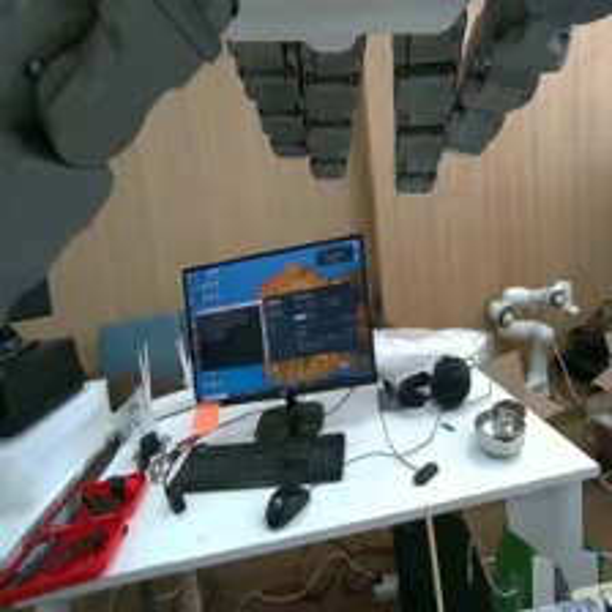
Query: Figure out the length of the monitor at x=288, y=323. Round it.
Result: about 54 centimeters
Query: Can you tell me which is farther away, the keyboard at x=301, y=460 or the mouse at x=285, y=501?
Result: the keyboard
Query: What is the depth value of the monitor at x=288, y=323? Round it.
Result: about 109 centimeters
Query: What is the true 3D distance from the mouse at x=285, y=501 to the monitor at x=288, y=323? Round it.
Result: about 41 centimeters
